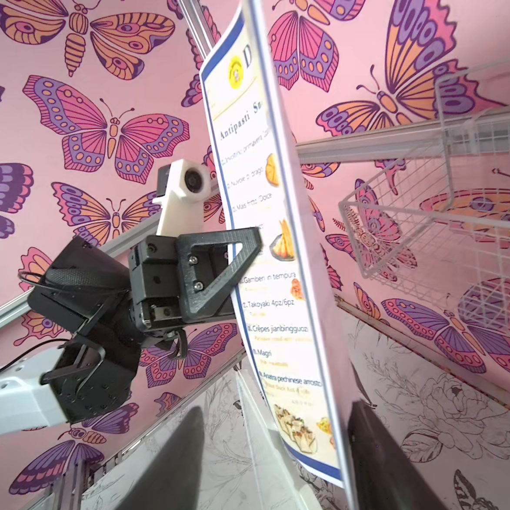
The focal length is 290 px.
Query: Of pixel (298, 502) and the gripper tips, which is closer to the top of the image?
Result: The gripper tips.
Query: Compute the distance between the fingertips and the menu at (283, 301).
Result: Approx. 10.8 cm.
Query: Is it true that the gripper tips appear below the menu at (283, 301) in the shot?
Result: Yes.
